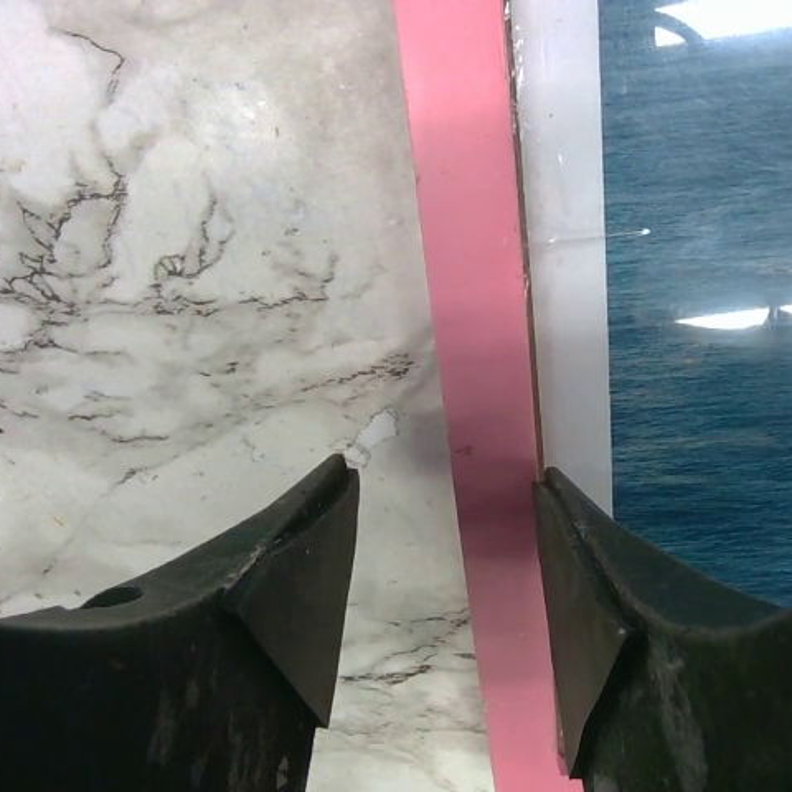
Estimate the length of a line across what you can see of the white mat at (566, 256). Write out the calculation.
True size ≈ 1.6 cm
Edge pixels: (529, 258), (605, 255)
Size in the image = sqrt((605 - 529)^2 + (258 - 255)^2) = 76 px
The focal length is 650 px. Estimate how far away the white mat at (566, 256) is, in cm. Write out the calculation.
Depth = focal length * true size / size in the image = 650 * 1.6 / 76 = 13.7 cm
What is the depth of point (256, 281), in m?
0.16
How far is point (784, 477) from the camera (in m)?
0.15
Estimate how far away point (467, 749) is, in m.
0.21
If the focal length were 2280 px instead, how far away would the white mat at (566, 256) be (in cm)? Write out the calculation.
Depth = focal length * true size / size in the image = 2280 * 1.6 / 76 = 48.0 cm
